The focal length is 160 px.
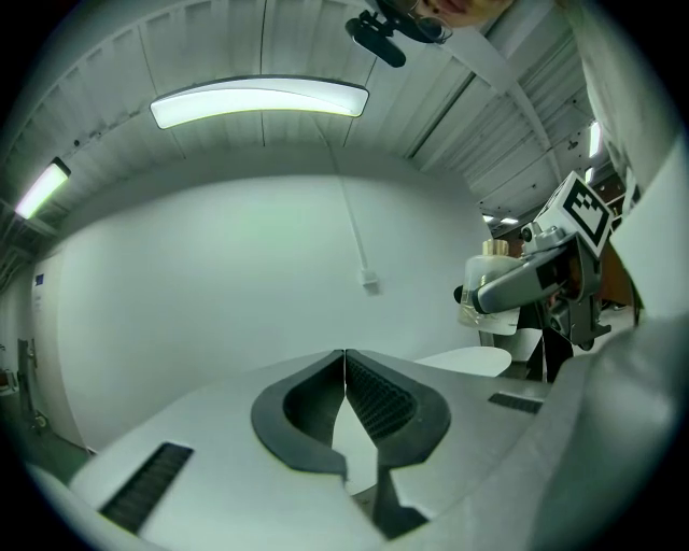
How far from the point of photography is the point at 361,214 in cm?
108.4

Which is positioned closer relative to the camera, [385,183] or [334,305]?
[334,305]

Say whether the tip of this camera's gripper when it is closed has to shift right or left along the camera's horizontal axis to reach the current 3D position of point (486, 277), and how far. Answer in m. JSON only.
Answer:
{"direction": "right", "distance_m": 0.129}

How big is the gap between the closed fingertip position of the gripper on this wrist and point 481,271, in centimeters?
14.2

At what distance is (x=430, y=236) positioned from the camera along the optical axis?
1236 millimetres

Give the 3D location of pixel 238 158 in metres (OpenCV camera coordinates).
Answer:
(-0.789, -0.866, 0.928)

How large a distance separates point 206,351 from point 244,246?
0.608 metres

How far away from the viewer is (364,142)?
1235mm

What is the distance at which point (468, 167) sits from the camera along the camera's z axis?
5.329 feet

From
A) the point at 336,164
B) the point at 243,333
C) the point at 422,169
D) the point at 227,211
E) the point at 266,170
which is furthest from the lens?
the point at 422,169

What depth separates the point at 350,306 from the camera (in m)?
0.919

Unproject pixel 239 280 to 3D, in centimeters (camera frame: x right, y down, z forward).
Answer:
(-56.3, 3.0, 78.3)

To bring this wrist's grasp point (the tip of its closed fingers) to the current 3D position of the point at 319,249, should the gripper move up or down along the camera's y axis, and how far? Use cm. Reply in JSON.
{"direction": "up", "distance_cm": 20.6}

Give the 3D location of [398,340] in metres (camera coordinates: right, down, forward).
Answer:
(0.341, 0.415, 0.953)

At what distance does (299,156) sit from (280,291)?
103.4 centimetres

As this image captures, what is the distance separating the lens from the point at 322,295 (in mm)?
890

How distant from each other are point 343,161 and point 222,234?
1.053 metres

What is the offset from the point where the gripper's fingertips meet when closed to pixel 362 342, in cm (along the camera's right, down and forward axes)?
(9.3, 33.8, 77.9)

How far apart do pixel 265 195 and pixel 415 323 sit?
1293 millimetres

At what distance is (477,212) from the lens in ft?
5.345

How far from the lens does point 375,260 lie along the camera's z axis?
1.030 meters

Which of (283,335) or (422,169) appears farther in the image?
(422,169)

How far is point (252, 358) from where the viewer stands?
28.25 inches

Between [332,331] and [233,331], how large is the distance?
1.730 feet

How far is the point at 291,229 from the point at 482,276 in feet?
3.128

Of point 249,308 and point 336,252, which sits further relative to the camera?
point 336,252

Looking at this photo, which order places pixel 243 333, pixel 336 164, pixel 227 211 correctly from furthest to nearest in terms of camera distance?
pixel 336 164, pixel 227 211, pixel 243 333
